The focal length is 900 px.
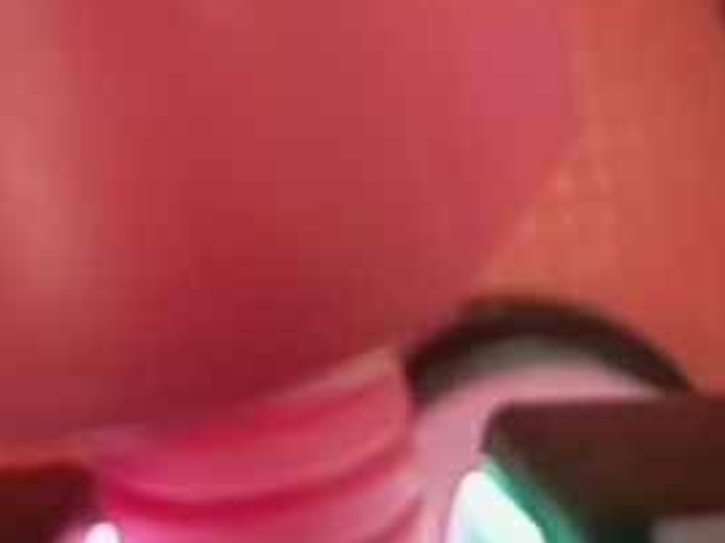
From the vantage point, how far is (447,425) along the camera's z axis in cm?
14.9

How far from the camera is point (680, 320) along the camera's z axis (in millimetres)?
182

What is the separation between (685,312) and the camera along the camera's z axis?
181 millimetres

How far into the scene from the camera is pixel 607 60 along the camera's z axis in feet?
0.57

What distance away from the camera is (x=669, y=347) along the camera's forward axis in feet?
0.60
